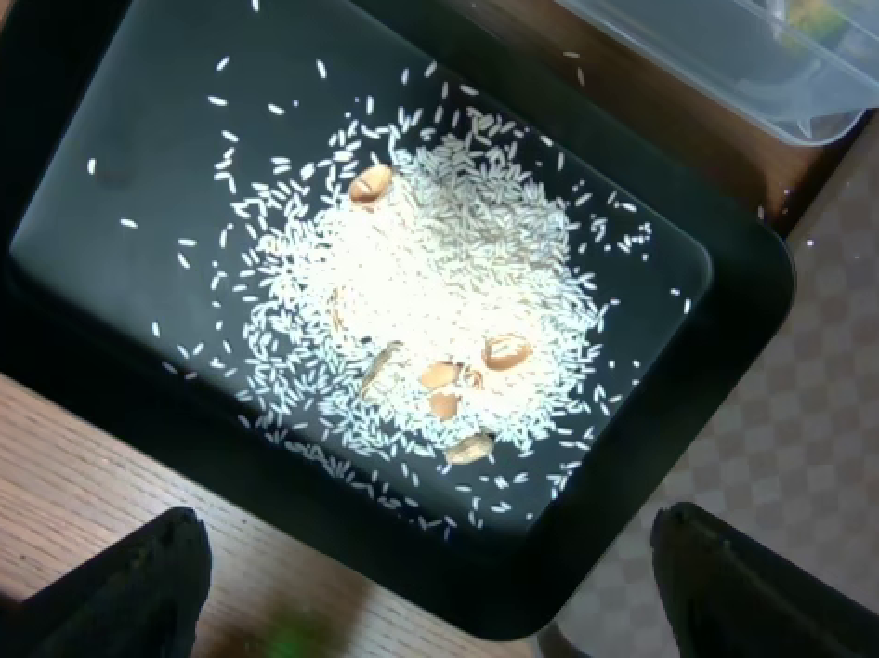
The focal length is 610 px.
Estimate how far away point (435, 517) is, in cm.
26.6
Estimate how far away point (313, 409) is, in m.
0.254
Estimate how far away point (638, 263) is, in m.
0.243
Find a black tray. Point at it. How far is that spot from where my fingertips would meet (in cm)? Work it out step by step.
Where the fingertips would meet: at (420, 538), depth ≈ 9.5 cm
Black tray: at (43, 294), depth ≈ 24.3 cm
Forward = object depth − fingertip depth = 24.3 − 9.5 = 14.8 cm
Right of the fingertips ≈ -15.4 cm
Down from the fingertips ≈ -4.6 cm
Straight-line distance = √(forward² + right² + down²) = √(14.8² + (-15.4)² + (-4.6)²) = 21.8 cm
